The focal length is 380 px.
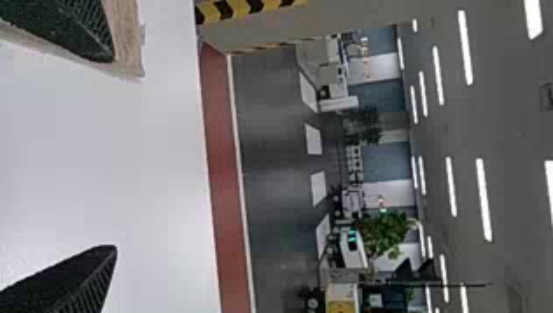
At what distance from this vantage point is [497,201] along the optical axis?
18.027 ft

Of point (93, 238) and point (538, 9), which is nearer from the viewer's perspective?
point (93, 238)

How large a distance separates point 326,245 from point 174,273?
7.433 metres

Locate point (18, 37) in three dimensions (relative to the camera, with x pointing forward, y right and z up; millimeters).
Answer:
(285, -201, 92)

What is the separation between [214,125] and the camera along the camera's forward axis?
9.140ft

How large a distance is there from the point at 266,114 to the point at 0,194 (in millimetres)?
4047

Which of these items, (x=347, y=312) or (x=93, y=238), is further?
(x=347, y=312)

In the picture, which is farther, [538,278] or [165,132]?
[538,278]

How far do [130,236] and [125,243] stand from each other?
1.1 centimetres

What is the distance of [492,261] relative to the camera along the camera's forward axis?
6.001m

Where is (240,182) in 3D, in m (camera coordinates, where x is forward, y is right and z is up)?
(3.209, -0.307, -0.222)

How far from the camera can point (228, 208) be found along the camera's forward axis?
2890 millimetres

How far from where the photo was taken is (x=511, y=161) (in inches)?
187.31

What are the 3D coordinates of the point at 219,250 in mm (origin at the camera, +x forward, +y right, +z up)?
(2639, -399, -658)

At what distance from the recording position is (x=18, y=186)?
27.4cm

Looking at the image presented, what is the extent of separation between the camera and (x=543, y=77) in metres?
3.660

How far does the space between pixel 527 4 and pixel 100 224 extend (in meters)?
4.510

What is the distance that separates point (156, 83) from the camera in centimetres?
47.6

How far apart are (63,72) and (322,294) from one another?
5.415 metres

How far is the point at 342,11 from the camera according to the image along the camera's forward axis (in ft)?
8.073

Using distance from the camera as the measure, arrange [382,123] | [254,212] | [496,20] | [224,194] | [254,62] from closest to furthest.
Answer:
[224,194] → [254,212] → [254,62] → [496,20] → [382,123]

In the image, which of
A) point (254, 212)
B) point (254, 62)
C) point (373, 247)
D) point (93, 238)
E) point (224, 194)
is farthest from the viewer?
point (373, 247)

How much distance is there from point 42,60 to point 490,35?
225.49 inches
